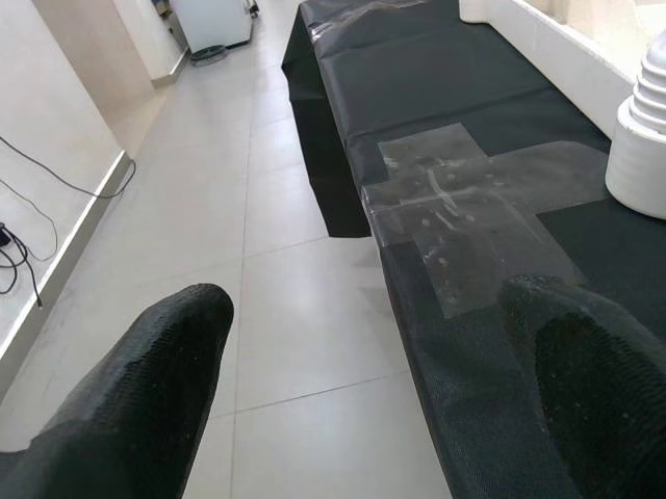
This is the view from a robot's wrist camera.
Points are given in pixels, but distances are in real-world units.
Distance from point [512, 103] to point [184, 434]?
That's roughly 0.268 m.
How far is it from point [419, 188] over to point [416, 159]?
It comes to 0.028 m.
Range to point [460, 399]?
The depth is 0.143 m.
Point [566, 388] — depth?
I'd say 0.074 m.
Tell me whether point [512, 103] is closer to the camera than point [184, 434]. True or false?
False.
